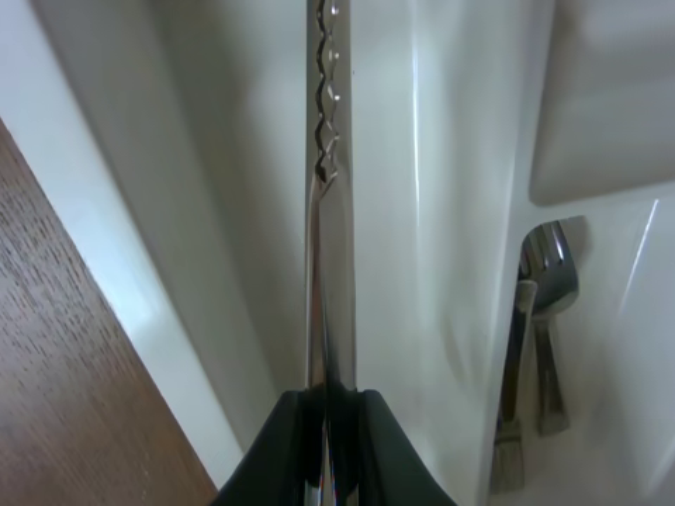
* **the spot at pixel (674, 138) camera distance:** 0.133 m
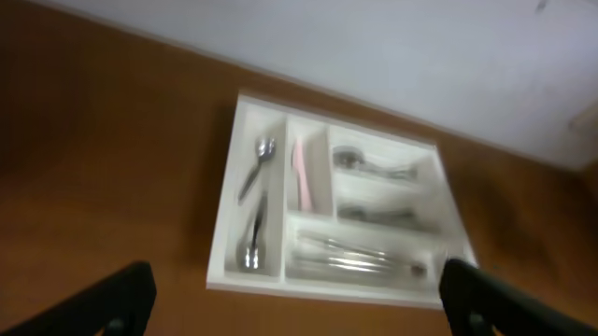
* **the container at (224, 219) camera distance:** 0.398 m
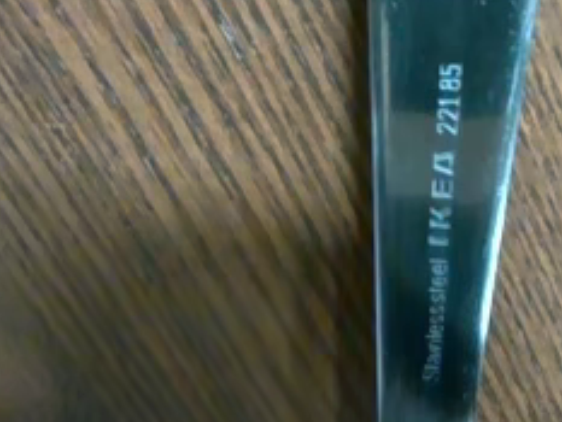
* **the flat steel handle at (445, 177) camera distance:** 0.074 m
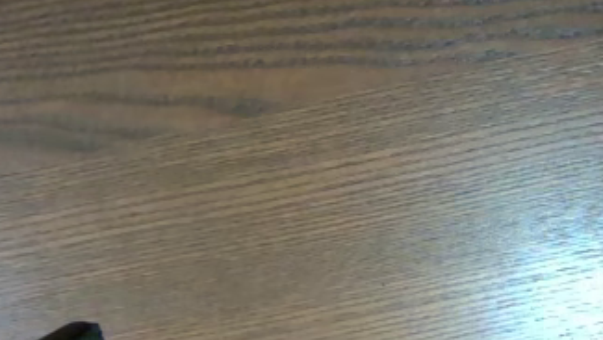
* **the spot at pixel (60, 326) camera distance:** 0.216 m
